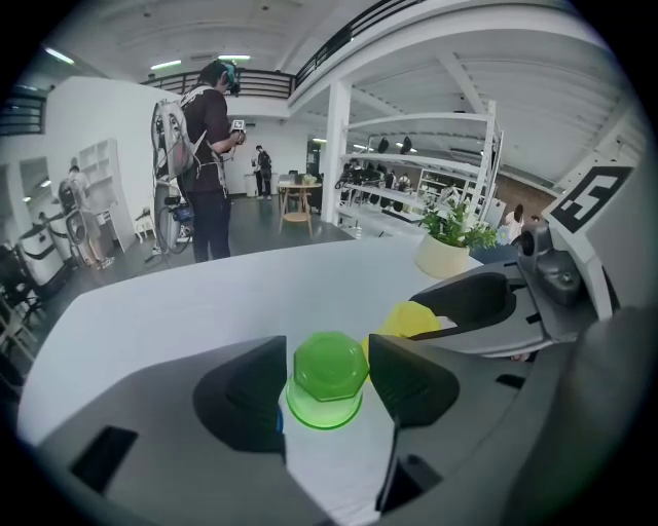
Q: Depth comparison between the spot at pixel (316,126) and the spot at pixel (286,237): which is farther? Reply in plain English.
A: I think the spot at pixel (316,126).
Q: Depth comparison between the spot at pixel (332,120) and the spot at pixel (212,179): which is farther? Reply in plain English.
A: I think the spot at pixel (332,120).
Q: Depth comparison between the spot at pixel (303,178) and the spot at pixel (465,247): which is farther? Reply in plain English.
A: I think the spot at pixel (303,178).
